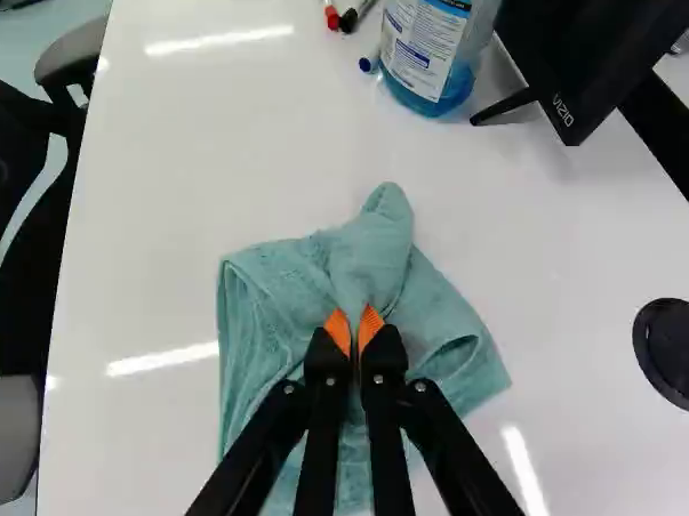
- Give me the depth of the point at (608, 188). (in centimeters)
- 25.8 cm
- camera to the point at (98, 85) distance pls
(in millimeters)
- 331 mm
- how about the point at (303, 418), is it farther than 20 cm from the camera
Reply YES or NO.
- NO
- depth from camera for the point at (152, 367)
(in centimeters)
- 20.0 cm
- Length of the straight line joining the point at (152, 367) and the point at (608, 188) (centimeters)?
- 42.7 cm
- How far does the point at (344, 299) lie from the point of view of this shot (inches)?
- 6.7 in
